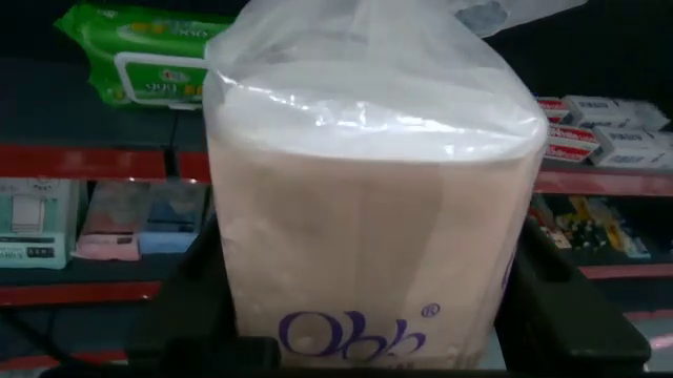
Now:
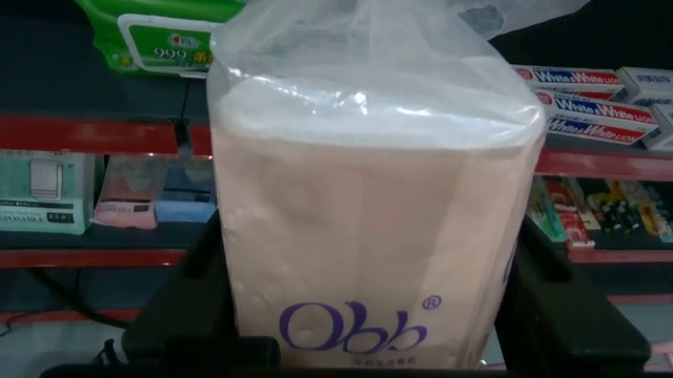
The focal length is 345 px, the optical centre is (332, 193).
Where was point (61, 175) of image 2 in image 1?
[44, 210]
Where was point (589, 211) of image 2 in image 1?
[559, 231]
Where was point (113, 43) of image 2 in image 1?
[108, 79]
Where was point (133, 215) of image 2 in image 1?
[116, 248]
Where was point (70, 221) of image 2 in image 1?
[51, 255]
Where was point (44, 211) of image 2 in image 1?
[24, 246]
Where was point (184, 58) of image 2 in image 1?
[174, 91]
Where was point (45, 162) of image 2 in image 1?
[28, 197]
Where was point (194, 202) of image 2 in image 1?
[178, 232]
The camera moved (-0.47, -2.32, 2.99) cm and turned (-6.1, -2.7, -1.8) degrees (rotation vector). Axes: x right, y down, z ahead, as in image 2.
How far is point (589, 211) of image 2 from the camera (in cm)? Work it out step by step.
In image 1: (559, 231)
Lens distortion: small
Corrected for the turn = (559, 231) rotated by (6.1, 2.7, 1.8) degrees = (581, 202)
Shift in y = 202 - 211 = -9 px, too small to triangulate
Depth ~ 94.0 cm
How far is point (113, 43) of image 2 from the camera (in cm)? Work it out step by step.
In image 1: (108, 79)
Lens distortion: small
Corrected for the turn = (108, 79) rotated by (6.1, 2.7, 1.8) degrees = (126, 34)
Shift in x = 126 - 113 = 13 px
Pixels from centre = 126 - 332 = -206 px
Depth = (focal length * move right - pixels from centre * move ahead) / shift = (345 * (-0.47) - (-206) * 2.99) / 13 = (-162.15 - (-615.94)) / 13 = 453.79 / 13 = 34.9 cm
